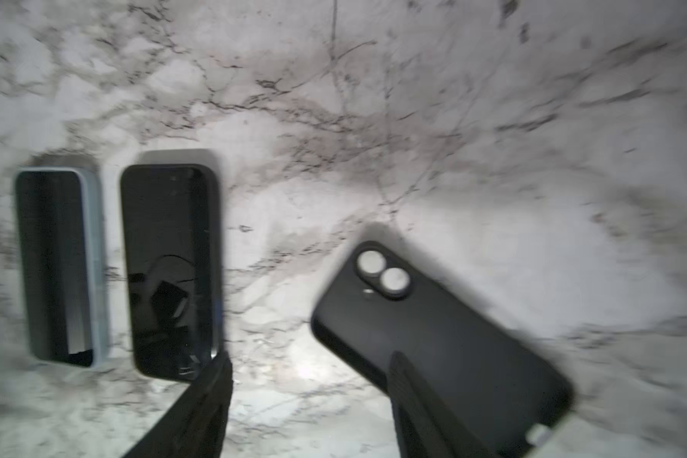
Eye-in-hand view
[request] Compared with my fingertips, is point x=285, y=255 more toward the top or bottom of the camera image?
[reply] top
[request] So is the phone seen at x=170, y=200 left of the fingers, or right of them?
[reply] left
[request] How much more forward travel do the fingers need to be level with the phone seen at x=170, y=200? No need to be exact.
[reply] 0.11 metres
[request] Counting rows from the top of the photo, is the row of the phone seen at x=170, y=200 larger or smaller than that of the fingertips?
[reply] smaller
